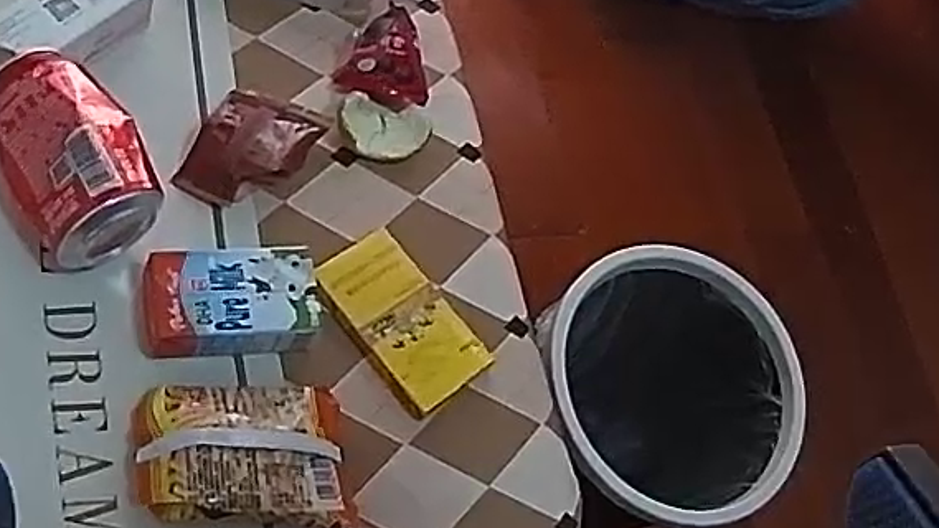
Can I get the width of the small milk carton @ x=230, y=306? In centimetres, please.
roughly 5.3 centimetres
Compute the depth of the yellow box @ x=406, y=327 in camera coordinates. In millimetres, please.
roughly 547 millimetres
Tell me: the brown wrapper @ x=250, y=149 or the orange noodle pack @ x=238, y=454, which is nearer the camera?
the orange noodle pack
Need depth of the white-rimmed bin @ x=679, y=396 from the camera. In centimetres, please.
roughly 92.2 centimetres
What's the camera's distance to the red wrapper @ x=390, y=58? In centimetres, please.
roughly 61.6 centimetres
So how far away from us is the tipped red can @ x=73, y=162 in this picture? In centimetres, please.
roughly 48.3 centimetres
